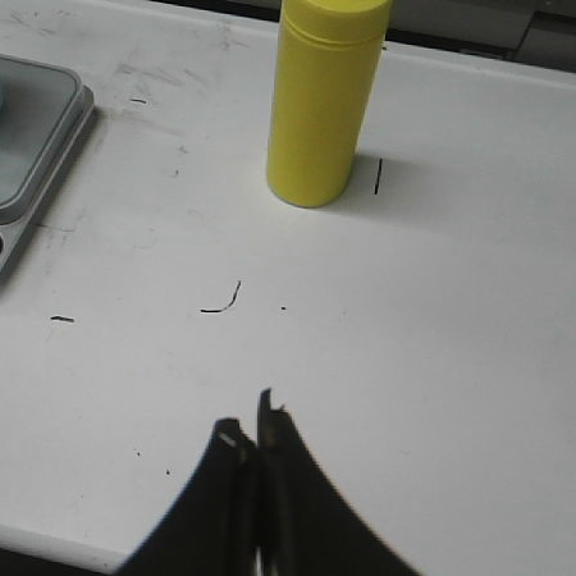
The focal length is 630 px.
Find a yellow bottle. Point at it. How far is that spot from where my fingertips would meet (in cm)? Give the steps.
Where the fingertips would meet: at (259, 465), depth: about 11.7 cm
Yellow bottle: at (330, 39), depth: about 34.5 cm
Ahead = object depth - fingertip depth = 34.5 - 11.7 = 22.8 cm
Right of the fingertips: about 4.5 cm
Down from the fingertips: about -17.0 cm
Distance = sqrt(ahead^2 + right^2 + down^2) = sqrt(22.8^2 + 4.5^2 + (-17.0)^2) = 28.8 cm
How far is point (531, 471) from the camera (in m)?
0.377
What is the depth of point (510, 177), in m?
0.503
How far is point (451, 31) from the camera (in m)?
0.573
